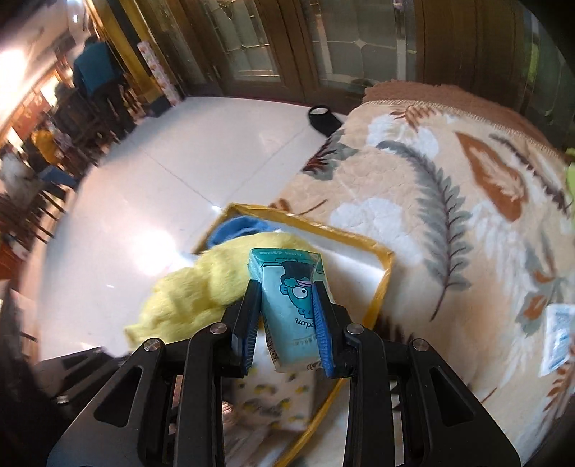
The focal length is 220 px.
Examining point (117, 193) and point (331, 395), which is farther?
point (117, 193)

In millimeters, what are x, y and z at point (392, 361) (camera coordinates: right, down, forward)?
(40, 47, 65)

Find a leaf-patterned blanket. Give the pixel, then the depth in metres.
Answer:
[449, 216], 0.195 metres

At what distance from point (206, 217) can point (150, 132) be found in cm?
155.2

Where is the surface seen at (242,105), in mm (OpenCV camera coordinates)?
(-306, -920, 1359)

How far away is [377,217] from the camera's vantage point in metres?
0.219

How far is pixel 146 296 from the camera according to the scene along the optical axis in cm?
76.2

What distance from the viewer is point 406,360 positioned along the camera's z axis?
2.52 inches

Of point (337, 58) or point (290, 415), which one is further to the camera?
point (337, 58)

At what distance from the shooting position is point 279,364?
99mm

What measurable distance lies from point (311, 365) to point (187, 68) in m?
2.377

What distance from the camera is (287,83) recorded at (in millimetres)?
1089

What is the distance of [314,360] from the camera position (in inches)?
3.87

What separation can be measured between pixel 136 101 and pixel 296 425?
126.67 inches

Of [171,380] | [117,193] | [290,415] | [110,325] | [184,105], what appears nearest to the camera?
[171,380]

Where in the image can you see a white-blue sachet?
[557,338]

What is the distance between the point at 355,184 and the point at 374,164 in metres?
0.042

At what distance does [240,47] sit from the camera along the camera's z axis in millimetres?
1013

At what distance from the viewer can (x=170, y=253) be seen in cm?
83.1

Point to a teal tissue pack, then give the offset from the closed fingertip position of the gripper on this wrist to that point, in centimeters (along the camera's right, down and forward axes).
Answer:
(287, 287), offset (0.0, -0.8, -1.0)
